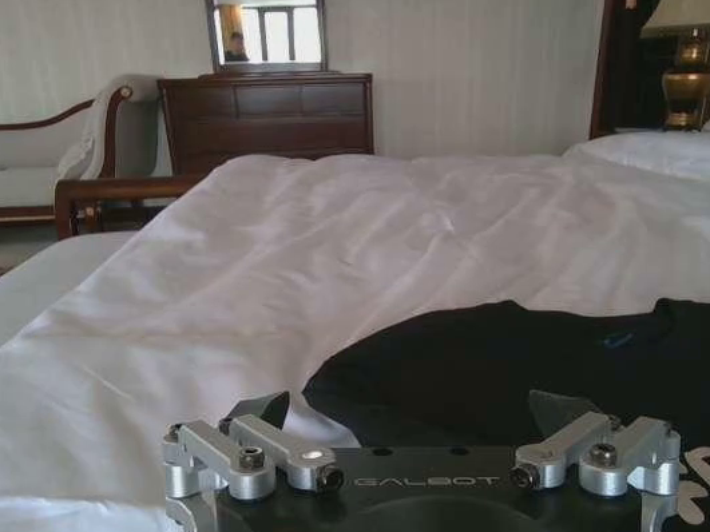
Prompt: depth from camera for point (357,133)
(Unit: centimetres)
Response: 300.0 cm.

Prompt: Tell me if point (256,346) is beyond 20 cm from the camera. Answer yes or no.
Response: Yes.

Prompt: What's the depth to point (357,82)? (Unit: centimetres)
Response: 291.9 cm.

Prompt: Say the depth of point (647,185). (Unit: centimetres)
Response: 101.4 cm.

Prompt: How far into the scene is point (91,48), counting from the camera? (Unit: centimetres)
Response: 316.9 cm.

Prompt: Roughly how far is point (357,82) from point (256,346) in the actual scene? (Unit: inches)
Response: 106.1 in.

